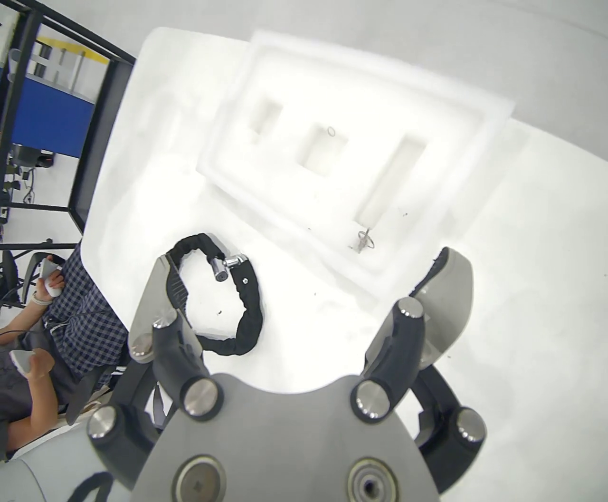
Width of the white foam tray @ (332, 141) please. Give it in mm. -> Approximately 211 millimetres.
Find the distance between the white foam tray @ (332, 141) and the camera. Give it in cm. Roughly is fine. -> Roughly 25 centimetres.
